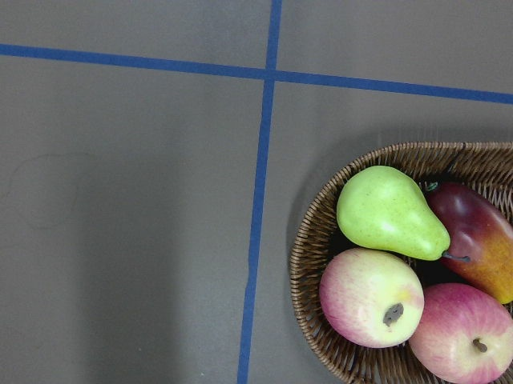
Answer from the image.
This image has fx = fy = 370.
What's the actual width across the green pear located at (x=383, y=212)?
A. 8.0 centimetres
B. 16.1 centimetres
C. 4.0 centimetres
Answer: A
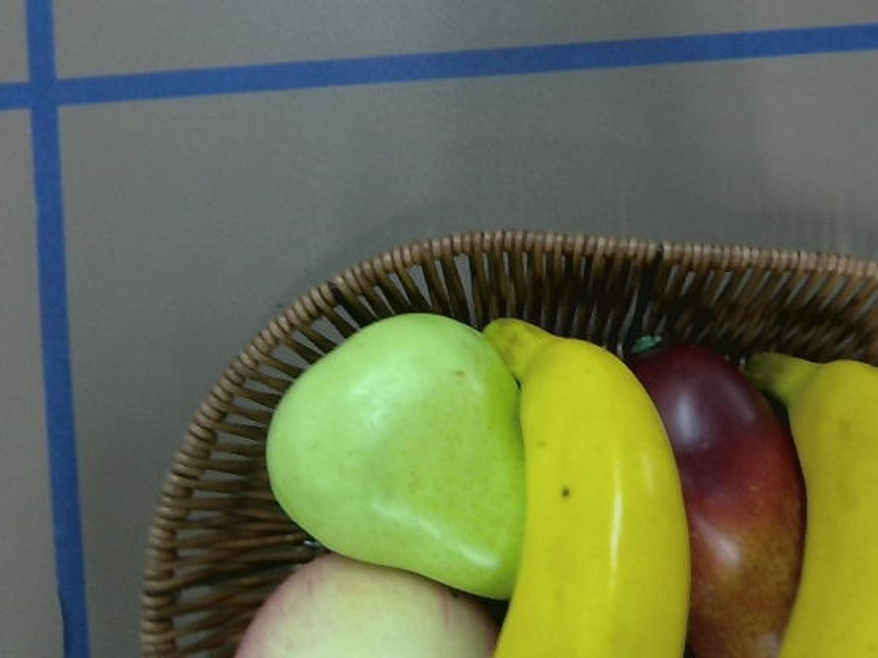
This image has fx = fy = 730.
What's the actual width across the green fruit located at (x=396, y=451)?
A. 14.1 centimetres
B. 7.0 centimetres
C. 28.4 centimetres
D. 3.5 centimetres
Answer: B
